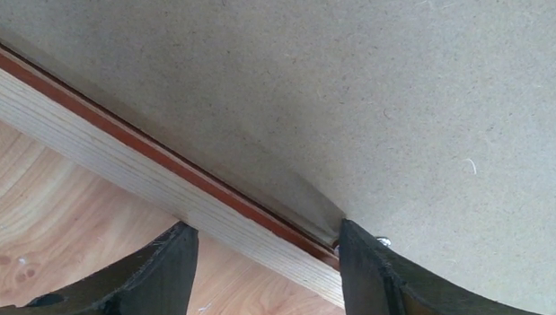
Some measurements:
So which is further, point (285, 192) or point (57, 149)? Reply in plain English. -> Between point (285, 192) and point (57, 149), the greater distance from the camera belongs to point (285, 192).
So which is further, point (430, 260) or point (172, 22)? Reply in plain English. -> Between point (430, 260) and point (172, 22), the greater distance from the camera belongs to point (430, 260).
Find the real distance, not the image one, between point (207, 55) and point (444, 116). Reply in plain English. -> As the crow flies, point (207, 55) to point (444, 116) is 8.4 centimeters.
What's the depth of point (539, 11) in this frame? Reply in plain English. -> From the lens, point (539, 11) is about 12.4 centimeters away.
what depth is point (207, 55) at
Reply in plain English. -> From where the picture was taken, point (207, 55) is about 12.1 centimeters away.
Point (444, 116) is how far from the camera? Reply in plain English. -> Along the camera's viewing axis, point (444, 116) is 13.9 centimeters out.
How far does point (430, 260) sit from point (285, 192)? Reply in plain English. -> Going straight from point (285, 192) to point (430, 260) covers 7.8 centimeters.
